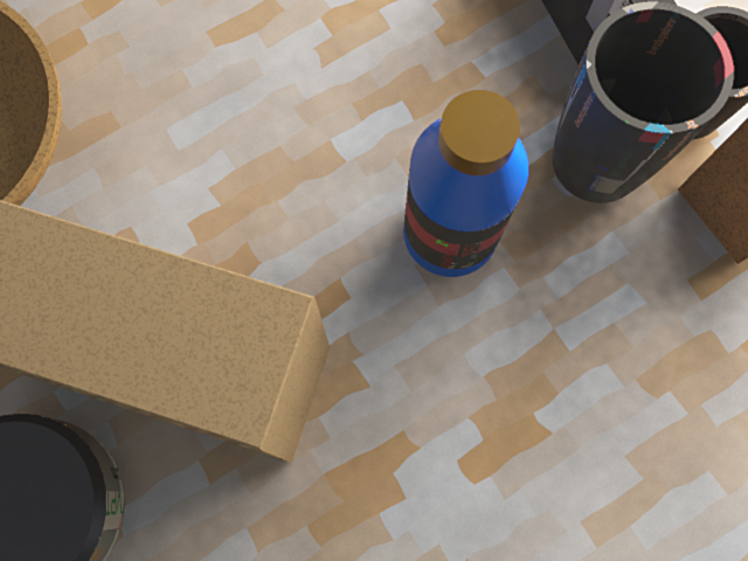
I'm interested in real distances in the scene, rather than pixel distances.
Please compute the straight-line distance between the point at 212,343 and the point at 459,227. 11 cm
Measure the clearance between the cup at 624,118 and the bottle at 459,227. 3 cm
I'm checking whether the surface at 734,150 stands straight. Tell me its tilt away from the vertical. 0°
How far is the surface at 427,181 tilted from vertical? 26°
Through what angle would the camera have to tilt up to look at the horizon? 75°
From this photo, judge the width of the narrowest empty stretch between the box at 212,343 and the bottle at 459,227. 6 cm
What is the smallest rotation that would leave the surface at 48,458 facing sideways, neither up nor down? 90°
